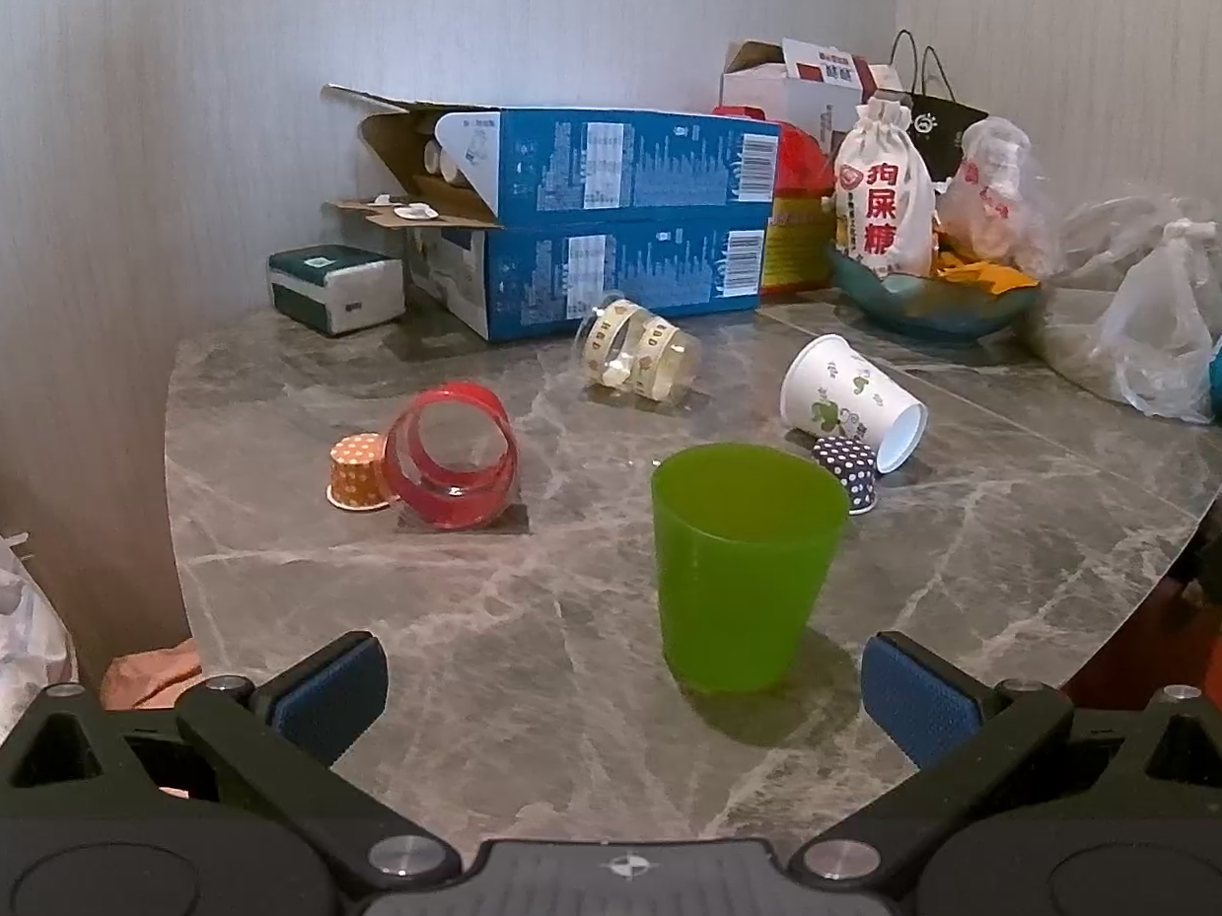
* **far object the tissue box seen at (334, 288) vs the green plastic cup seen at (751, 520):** the tissue box
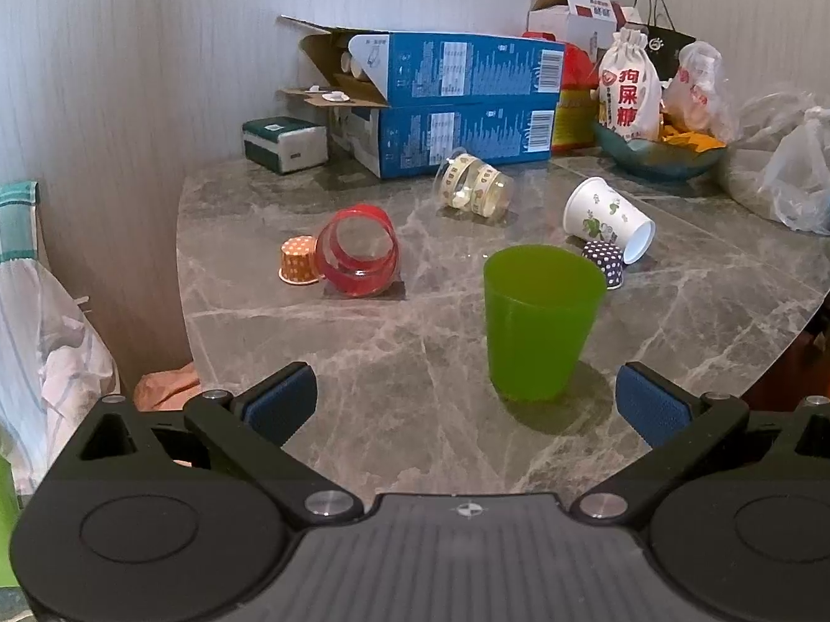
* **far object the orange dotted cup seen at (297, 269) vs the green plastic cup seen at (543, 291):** the orange dotted cup
